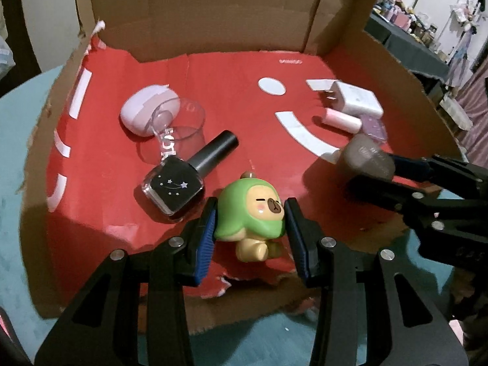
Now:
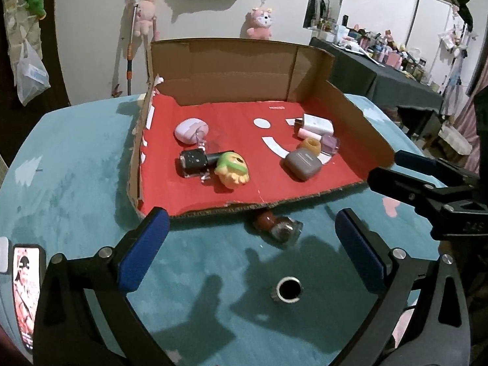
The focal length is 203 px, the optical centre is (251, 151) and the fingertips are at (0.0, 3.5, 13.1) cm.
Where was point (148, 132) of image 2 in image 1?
[74, 124]
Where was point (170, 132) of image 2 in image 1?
[114, 117]
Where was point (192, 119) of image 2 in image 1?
[152, 87]
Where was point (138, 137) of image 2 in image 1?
[36, 151]
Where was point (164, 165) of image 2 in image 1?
[102, 193]
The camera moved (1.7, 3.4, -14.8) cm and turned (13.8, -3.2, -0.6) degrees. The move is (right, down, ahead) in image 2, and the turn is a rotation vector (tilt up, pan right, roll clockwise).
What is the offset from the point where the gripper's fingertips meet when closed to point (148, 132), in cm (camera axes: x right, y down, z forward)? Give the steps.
In image 1: (74, 124)
Lens distortion: too large to triangulate
Depth ≈ 27.1 cm
Right of the camera ≈ -15.1 cm
Down from the camera ≈ -2.9 cm
From the fingertips = (right, down, depth) - fingertips = (-15.1, -2.9, 27.1) - (0.0, 3.5, 13.1) = (-15.1, -6.4, 14.0) cm
Between the fingers? no
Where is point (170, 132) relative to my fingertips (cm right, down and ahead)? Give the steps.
In image 1: (114, 117)
Lens distortion: too large to triangulate
Depth ≈ 30.6 cm
Right of the camera ≈ -13.0 cm
Down from the camera ≈ -3.1 cm
From the fingertips = (right, down, depth) - fingertips = (-13.0, -3.1, 30.6) - (0.0, 3.5, 13.1) = (-13.0, -6.6, 17.5) cm
Between the fingers? no
